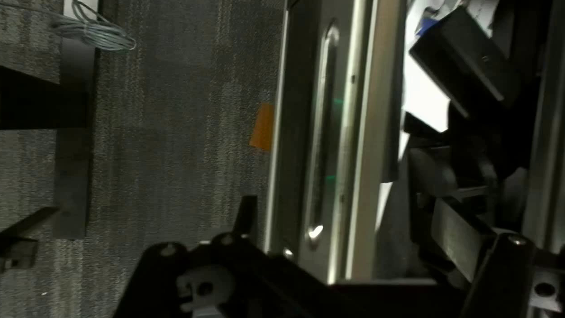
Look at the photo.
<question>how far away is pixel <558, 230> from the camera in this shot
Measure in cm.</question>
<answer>Around 19.9 cm.</answer>
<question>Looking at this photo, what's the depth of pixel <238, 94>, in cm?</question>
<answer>90.9 cm, roughly.</answer>
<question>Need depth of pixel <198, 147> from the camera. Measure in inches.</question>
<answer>Approximately 35.4 in.</answer>
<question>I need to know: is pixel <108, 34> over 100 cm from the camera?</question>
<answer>No</answer>
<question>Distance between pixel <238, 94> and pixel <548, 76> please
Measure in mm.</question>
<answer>Looks like 770 mm.</answer>
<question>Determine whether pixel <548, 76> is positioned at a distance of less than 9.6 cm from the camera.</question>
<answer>No</answer>
